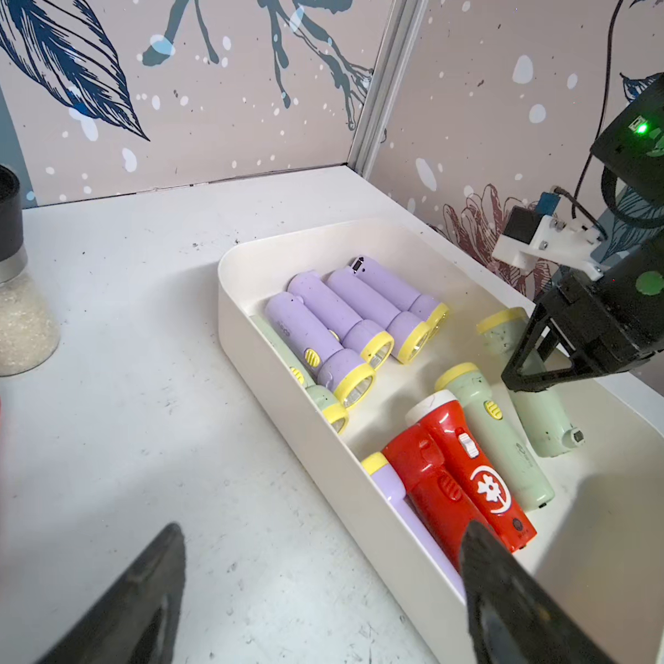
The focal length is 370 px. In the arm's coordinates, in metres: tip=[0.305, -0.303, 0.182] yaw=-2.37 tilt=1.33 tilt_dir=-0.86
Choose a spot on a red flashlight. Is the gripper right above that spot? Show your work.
Red flashlight: pixel (439, 411)
Going straight down, the gripper lands: below the picture
Gap right in the picture ≈ 0.132 m
Gap up in the picture ≈ 0.146 m
Picture right, in the arm's axes = (cos(yaw), sin(yaw)) = (cos(-2.37), sin(-2.37)) = (-0.717, -0.697)
Picture up, in the arm's axes = (-sin(yaw), cos(yaw)) = (0.697, -0.717)
Move = gap right · picture right + gap up · picture up = 0.132 · (-0.717, -0.697) + 0.146 · (0.697, -0.717) = (0.007, -0.197) m
Goal = tip + move = (0.305, -0.303) + (0.007, -0.197) = (0.312, -0.500) m
Distance to move = √(0.007² + (-0.197)²) = 0.197 m
Lined up (within 0.02 m)? 0.197 ≥ 0.02, so no
